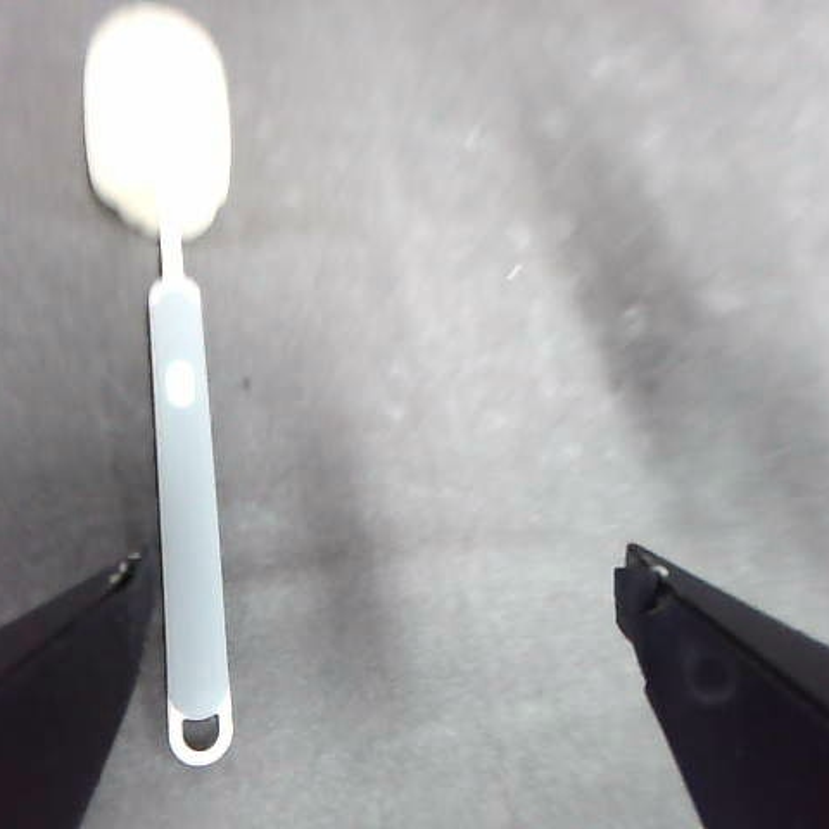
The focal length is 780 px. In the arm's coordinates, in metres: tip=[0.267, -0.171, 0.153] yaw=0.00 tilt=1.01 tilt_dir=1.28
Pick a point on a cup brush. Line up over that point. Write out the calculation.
Cup brush: pixel (182, 449)
Spot straight below the gripper: (201, 741)
Error right in the image ~ -0.023 m
Error up in the image ~ 0.086 m
Image right, in the arm's axes = (cos(yaw), sin(yaw)) = (cos(0.00), sin(0.00)) = (1.000, 0.000)
Image up, in the arm's axes = (-sin(yaw), cos(yaw)) = (0.000, 1.000)
Move = error right * image right + error up * image up = -0.023 * (1.000, 0.000) + 0.086 * (0.000, 1.000) = (-0.023, 0.086) m
Goal = tip + move = (0.267, -0.171) + (-0.023, 0.086) = (0.244, -0.085) m
Length of the move = sqrt((-0.023)**2 + 0.086**2) = 0.089 m
Lined up before the move (within 0.02 m)? 0.089 >= 0.02, so no
